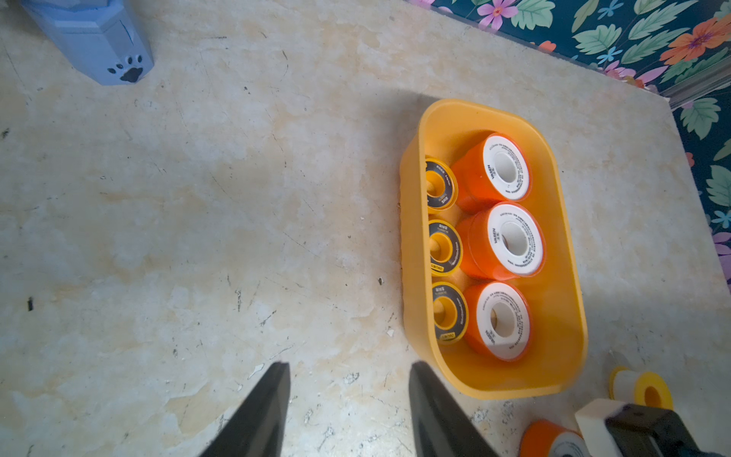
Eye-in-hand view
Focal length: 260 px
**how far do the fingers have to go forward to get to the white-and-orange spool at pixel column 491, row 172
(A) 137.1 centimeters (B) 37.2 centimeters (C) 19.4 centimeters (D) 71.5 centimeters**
C

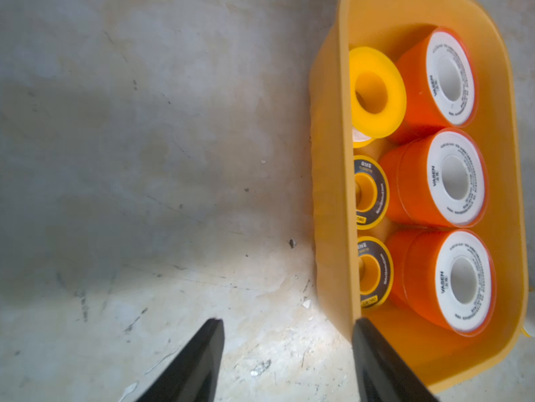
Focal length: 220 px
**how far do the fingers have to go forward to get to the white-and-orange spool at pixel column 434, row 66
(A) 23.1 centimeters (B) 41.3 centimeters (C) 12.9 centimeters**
C

